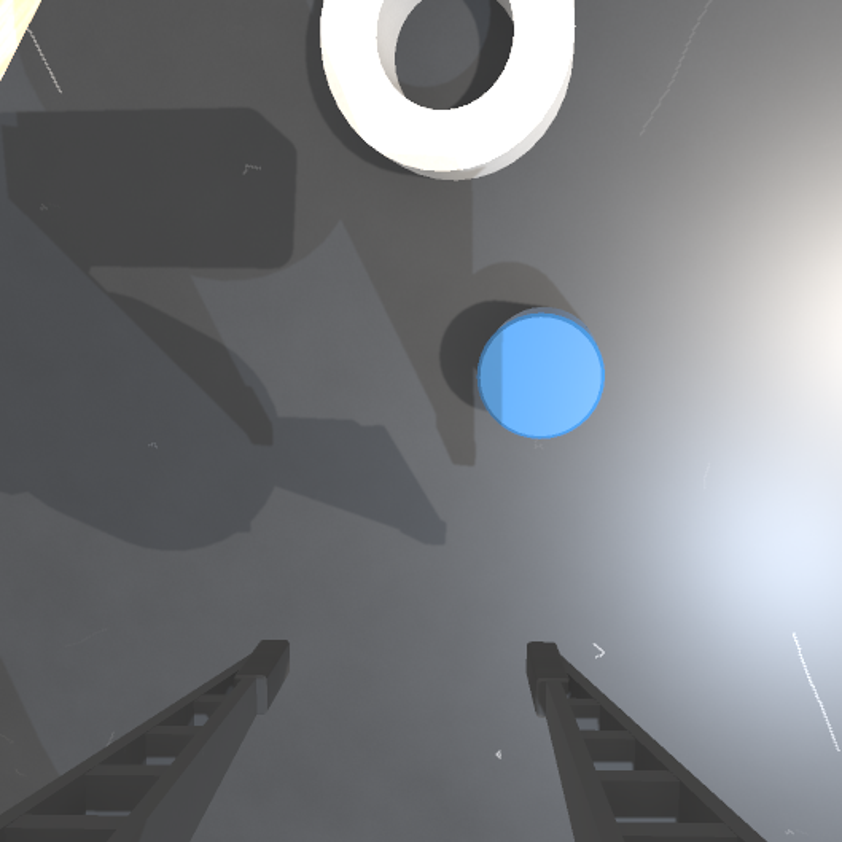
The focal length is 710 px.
Along the gripper's pointing direction, would the cylinder at 541,373 lie beyond a 60 mm advance?
No

Along the gripper's pointing direction, would the roll of tape at 456,132 lie beyond a 70 mm advance?
No

Along the gripper's pointing direction, would point 561,498 lie beyond a 30 mm advance?
Yes

Along the gripper's pointing direction, would point 421,120 lie beyond a 12 mm advance?
Yes

From the wrist cam's point of view, where is the roll of tape at 456,132 relative to the gripper's aim, horizontally and vertically?
10 mm right, 116 mm up

Left of the end effector or right of it, where's the cylinder at 541,373?
Right

